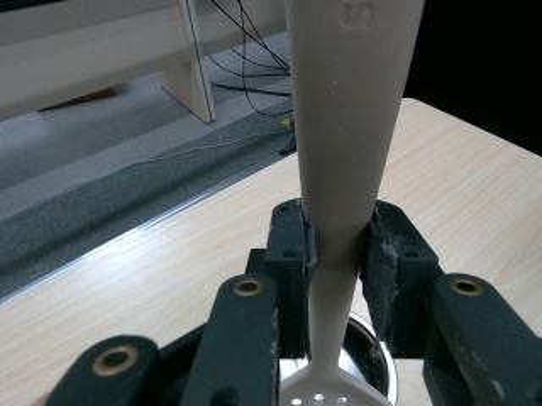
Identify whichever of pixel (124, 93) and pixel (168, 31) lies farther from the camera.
pixel (124, 93)
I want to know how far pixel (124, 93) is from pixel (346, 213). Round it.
2.6 m
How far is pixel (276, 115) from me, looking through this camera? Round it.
2.1 m
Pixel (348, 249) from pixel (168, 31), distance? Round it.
1.8 m
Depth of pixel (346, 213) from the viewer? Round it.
0.1 m
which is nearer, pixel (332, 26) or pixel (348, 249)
pixel (332, 26)
